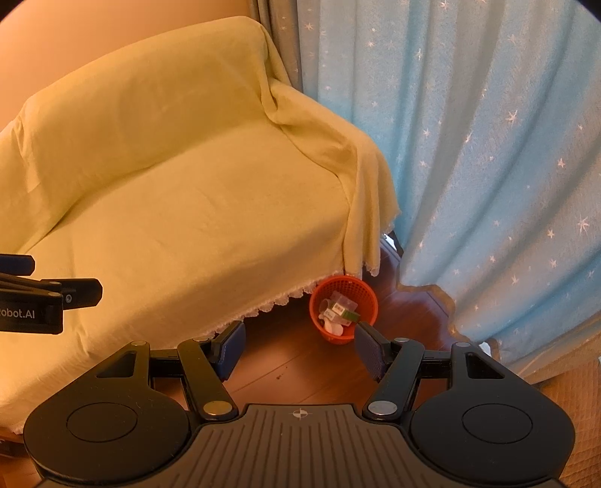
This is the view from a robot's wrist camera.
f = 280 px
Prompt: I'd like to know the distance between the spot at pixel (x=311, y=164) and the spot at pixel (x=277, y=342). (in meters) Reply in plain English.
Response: My estimate is 0.615 metres.

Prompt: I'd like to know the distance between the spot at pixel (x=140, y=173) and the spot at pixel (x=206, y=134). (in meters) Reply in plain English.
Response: My estimate is 0.272 metres.

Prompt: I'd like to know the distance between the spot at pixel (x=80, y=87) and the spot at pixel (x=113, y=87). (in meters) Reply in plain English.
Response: My estimate is 0.118 metres.

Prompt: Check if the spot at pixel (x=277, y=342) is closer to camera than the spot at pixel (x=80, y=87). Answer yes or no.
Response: no

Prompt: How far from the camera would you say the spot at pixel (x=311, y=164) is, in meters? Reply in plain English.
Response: The camera is 0.817 metres from the spot at pixel (x=311, y=164).

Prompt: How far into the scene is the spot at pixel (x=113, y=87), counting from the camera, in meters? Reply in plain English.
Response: Its depth is about 0.607 metres.

